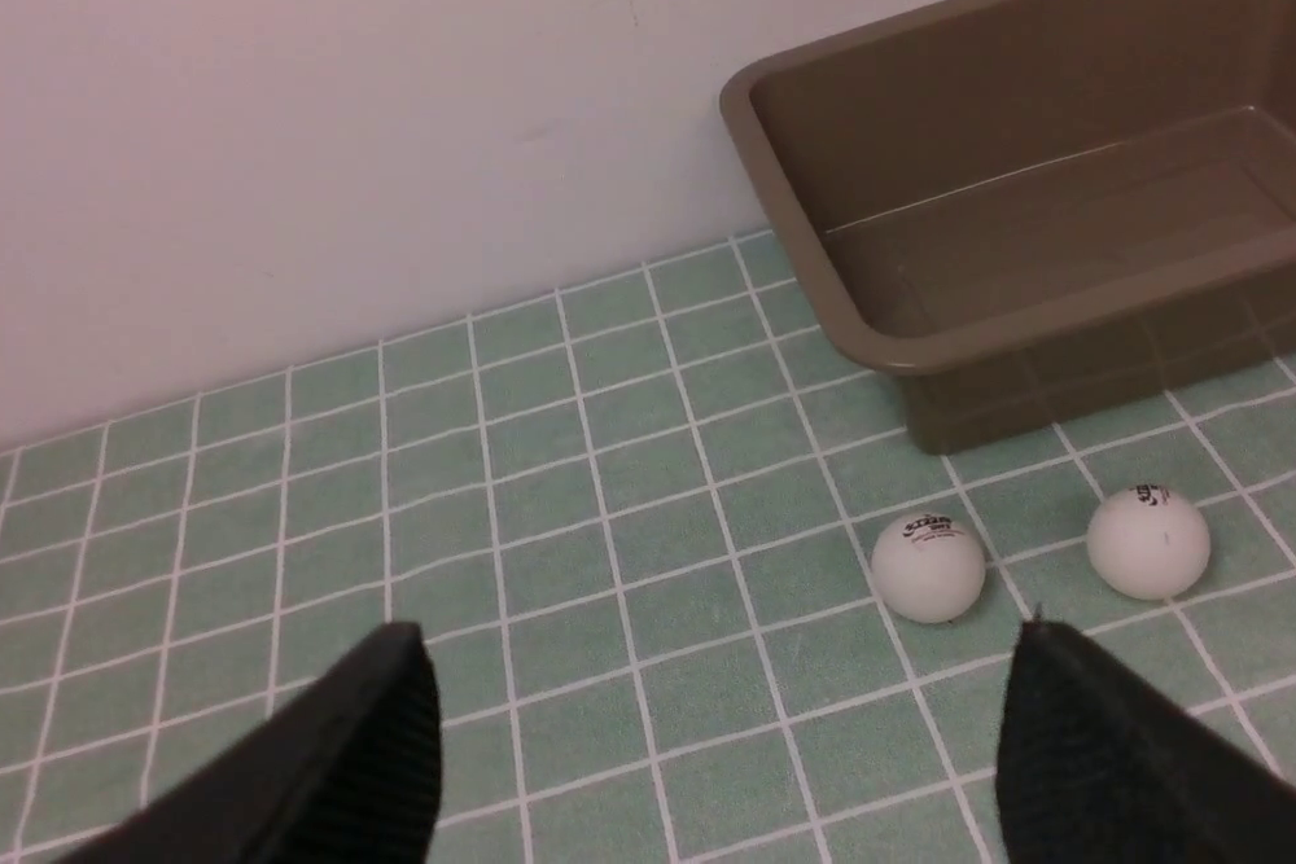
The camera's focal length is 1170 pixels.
[request] Where along the depth axis is the table tennis ball @ <928, 555>, counting from the camera (cm)? Digits only.
[reply] 40.9
[request] Set the gripper width for the table tennis ball @ <928, 555>: how wide is it (cm)? Digits only.
[reply] 3.9
